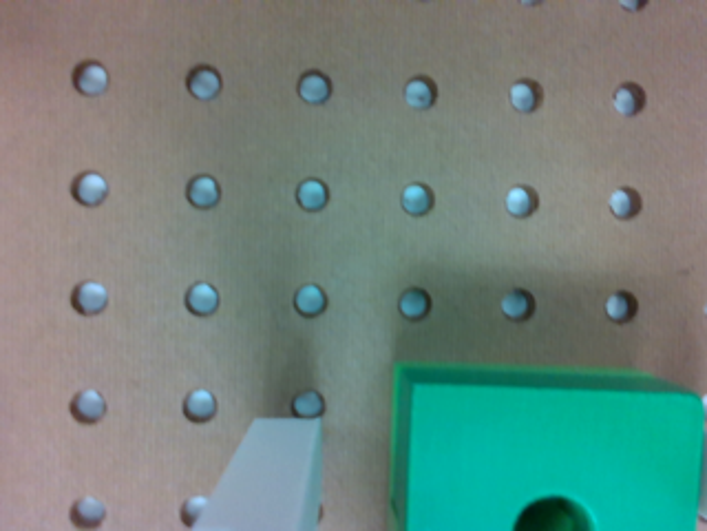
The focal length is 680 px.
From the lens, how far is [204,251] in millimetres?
159

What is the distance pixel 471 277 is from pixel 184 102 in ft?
0.259

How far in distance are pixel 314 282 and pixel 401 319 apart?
2.3cm

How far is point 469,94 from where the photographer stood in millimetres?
162

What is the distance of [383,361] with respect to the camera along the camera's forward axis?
0.163 m

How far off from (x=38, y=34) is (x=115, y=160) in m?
0.033

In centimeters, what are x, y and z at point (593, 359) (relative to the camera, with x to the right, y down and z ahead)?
(5.8, 2.3, 16.6)

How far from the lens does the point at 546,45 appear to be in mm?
163

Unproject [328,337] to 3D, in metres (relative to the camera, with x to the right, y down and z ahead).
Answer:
(-0.006, 0.017, 0.162)

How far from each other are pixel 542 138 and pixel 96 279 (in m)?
0.110

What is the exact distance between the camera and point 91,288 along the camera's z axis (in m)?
0.158

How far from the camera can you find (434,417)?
0.440 feet

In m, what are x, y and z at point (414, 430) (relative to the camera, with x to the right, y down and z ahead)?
(0.012, 0.033, 0.134)

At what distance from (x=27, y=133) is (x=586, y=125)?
130 mm

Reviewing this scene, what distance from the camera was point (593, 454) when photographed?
0.136 meters

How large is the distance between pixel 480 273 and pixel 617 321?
36 mm

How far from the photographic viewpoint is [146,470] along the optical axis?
160 millimetres

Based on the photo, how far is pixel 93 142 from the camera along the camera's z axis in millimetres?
156
